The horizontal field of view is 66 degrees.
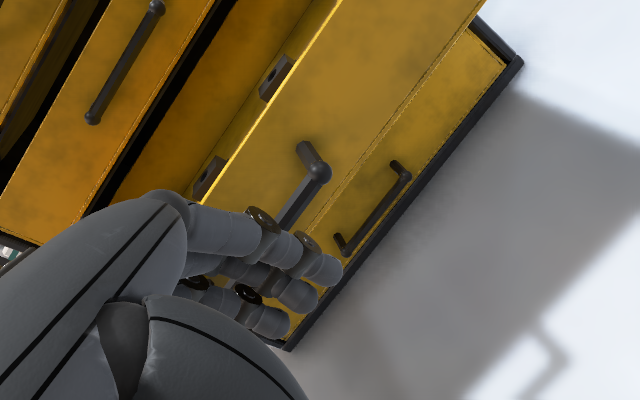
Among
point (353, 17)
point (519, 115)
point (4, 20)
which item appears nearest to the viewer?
point (353, 17)

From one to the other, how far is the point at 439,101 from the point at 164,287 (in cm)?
34.8

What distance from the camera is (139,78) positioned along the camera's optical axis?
13.21 inches

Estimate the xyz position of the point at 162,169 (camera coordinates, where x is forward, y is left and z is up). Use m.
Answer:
(0.428, 0.136, 0.026)

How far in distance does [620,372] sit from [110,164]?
33.9cm

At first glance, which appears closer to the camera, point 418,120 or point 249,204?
point 249,204

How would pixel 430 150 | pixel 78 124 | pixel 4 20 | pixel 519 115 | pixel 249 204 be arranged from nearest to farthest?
1. pixel 249 204
2. pixel 4 20
3. pixel 78 124
4. pixel 519 115
5. pixel 430 150

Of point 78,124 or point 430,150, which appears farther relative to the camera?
point 430,150

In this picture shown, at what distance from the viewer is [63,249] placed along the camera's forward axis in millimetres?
84

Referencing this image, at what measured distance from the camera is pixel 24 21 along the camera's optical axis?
0.996ft

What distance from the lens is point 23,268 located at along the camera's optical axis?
7.9cm

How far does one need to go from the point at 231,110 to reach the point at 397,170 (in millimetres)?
148

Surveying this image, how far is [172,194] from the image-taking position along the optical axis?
0.123 m

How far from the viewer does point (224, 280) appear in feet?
0.771

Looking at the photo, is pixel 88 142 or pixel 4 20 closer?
pixel 4 20

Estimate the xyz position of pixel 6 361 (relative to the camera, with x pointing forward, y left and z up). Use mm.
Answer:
(61, 38, -20)

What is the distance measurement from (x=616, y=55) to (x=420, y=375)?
0.851 feet

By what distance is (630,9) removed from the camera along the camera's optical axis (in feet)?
1.147

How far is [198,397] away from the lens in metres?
0.074

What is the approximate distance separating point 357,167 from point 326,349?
266 millimetres

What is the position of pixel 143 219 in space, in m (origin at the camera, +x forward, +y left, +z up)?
(0.100, 0.036, -0.004)

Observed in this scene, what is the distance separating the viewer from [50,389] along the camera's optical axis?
0.061 metres

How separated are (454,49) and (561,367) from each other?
0.239m
